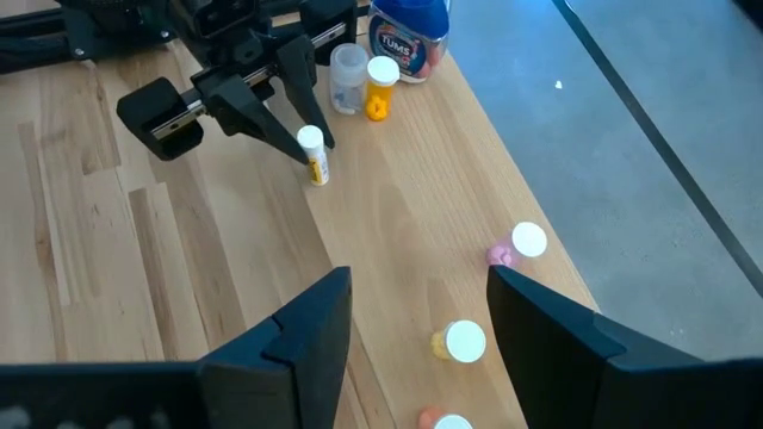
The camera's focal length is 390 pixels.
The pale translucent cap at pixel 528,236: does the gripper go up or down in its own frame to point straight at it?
Down.
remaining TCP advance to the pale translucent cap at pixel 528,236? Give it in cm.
16.0 cm.
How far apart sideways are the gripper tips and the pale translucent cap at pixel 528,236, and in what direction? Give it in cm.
9.0 cm to the right.
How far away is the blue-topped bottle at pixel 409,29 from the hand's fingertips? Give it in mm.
281 mm.
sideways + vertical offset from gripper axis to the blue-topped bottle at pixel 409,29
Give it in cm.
0.6 cm to the right / 8.9 cm up.
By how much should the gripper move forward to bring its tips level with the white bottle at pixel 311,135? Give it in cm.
19.1 cm.
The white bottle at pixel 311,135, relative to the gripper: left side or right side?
Left.
